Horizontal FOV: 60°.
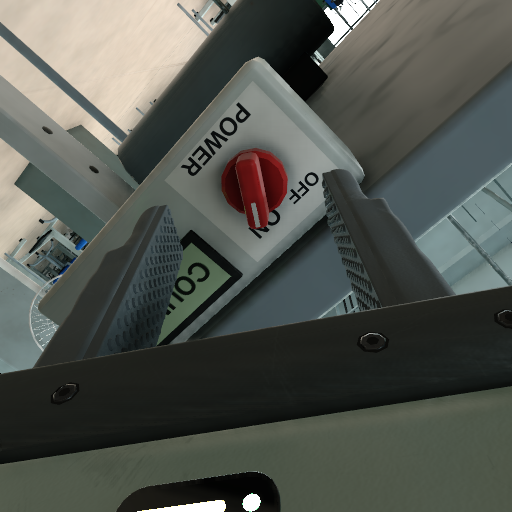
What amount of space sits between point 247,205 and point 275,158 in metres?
0.030

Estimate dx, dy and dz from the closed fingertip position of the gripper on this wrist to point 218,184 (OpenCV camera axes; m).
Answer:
(-0.017, -0.021, 0.048)

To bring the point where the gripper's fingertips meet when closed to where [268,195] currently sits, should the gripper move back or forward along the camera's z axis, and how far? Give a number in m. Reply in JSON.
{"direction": "forward", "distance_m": 0.038}

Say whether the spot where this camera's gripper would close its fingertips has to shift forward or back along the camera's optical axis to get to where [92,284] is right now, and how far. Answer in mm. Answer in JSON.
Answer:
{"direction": "back", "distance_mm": 55}

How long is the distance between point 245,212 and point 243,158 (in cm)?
2.5

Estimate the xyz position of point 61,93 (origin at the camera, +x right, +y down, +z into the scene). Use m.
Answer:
(-1.003, -0.838, 2.284)

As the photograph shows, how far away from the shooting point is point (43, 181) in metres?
2.771

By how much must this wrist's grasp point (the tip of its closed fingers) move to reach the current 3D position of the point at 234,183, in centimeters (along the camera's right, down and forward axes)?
(-0.8, -1.9, 3.6)

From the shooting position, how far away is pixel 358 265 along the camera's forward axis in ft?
0.380

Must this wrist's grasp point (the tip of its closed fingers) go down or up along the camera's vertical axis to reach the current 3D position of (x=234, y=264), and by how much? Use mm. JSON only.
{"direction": "down", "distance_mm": 22}

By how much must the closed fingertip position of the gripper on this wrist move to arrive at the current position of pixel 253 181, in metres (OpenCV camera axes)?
(0.001, -0.017, 0.017)

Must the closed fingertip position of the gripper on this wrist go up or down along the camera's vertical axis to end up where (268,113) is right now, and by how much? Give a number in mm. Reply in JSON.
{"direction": "up", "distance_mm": 53}

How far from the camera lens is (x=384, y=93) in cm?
32.8

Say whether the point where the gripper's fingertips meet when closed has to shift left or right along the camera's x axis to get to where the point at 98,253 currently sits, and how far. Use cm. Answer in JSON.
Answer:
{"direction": "left", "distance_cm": 8.8}

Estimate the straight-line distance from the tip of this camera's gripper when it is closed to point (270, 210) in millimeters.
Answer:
44

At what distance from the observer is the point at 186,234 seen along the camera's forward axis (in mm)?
246

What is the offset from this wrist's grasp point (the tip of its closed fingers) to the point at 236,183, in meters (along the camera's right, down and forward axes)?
(-0.007, -0.019, 0.036)

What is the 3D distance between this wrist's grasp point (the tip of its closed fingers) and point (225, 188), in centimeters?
4.3

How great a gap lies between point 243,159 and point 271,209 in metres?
0.036

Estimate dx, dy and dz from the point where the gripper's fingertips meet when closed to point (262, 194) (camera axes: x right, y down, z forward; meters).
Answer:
(0.006, -0.012, 0.022)
